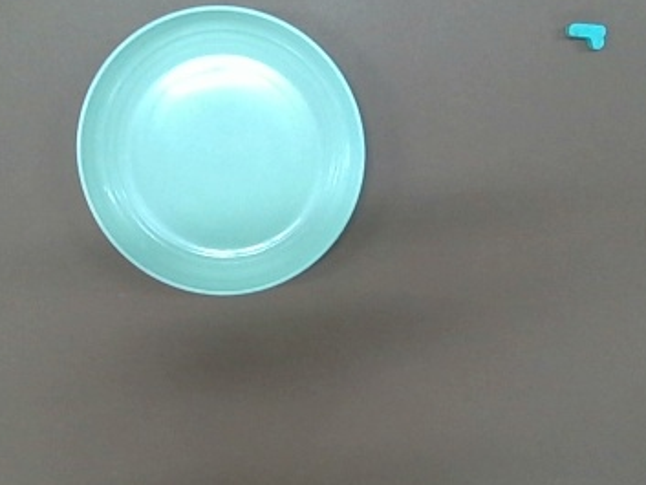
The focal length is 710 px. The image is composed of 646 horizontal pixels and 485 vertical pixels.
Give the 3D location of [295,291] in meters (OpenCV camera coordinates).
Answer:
(-0.021, 0.037, 0.530)

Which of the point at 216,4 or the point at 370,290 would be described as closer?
the point at 216,4

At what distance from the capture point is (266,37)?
47.9cm

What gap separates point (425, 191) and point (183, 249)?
0.589ft

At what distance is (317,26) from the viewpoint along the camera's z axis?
1.613 feet

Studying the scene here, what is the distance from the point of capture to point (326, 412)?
551 mm

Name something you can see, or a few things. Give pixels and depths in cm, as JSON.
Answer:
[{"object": "empty green plate", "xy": [222, 150], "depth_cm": 50.0}]

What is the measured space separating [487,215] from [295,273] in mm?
147

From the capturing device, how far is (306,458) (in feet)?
1.831

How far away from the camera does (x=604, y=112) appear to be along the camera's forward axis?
0.515m

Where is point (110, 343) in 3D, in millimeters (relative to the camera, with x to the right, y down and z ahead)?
(-162, 77, 530)

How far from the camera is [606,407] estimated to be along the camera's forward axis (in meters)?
0.562

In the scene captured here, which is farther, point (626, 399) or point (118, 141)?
point (626, 399)

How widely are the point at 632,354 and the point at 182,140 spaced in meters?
0.373

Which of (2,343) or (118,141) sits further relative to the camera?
(2,343)

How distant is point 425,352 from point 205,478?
0.200m

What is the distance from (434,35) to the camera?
498 millimetres

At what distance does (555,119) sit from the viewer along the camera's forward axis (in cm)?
51.4
